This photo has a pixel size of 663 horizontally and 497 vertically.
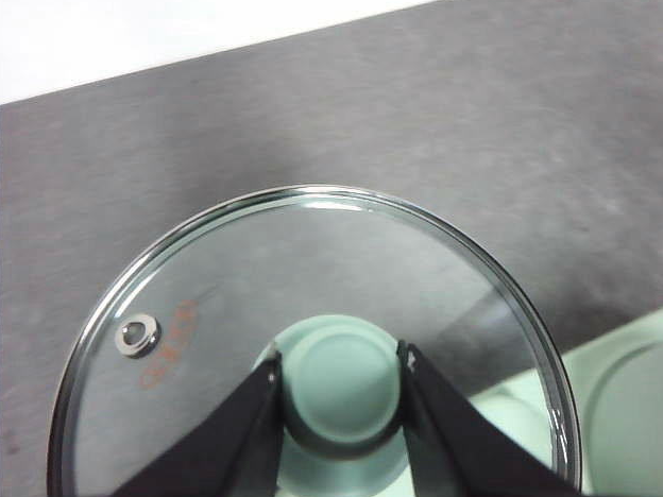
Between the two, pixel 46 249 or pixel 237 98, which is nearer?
pixel 46 249

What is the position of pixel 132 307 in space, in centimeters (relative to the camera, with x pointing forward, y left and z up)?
(16.4, 6.7, -2.0)

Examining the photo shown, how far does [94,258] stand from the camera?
37.2 centimetres

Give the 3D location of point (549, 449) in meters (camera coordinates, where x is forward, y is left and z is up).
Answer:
(0.154, -0.070, -0.065)

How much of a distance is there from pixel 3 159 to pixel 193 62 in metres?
0.182

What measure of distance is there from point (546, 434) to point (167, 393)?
12.4cm

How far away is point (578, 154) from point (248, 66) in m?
0.320

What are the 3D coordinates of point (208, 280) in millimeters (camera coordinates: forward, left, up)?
(171, 43, -11)

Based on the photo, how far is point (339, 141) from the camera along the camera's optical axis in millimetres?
433

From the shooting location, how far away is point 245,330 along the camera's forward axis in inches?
6.61

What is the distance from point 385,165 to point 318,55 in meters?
0.138

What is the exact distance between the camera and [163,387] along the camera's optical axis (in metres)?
0.159

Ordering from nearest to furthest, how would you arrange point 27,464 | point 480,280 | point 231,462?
point 231,462
point 480,280
point 27,464

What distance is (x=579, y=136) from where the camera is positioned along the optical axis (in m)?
0.453

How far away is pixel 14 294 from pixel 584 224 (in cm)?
45.5

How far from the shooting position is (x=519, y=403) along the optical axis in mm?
248

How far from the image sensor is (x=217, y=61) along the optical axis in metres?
0.462

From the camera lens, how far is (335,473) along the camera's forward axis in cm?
10.5

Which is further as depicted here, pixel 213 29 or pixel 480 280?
pixel 213 29

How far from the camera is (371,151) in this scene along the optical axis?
43.2 cm

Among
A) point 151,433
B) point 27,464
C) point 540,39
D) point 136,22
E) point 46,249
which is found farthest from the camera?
point 540,39

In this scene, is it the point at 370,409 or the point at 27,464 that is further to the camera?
the point at 27,464

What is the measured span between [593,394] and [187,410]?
254 mm
